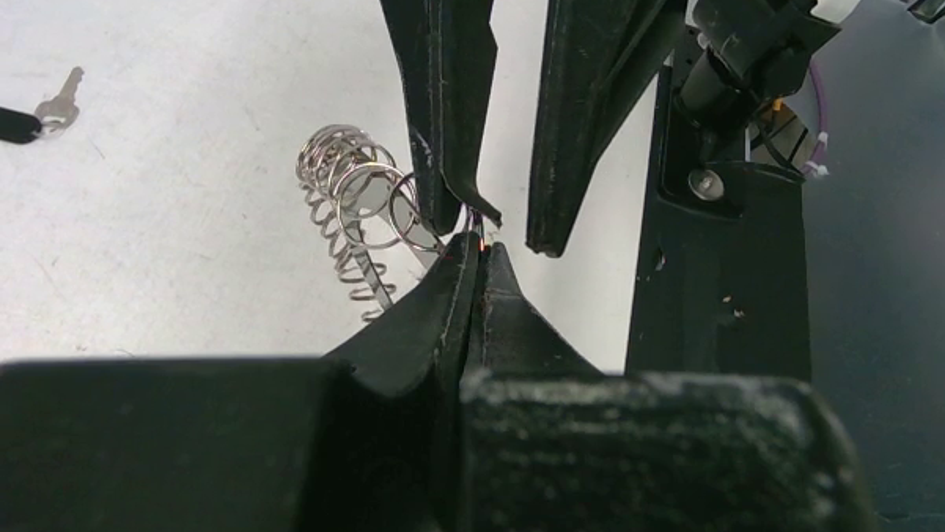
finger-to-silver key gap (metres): 0.408
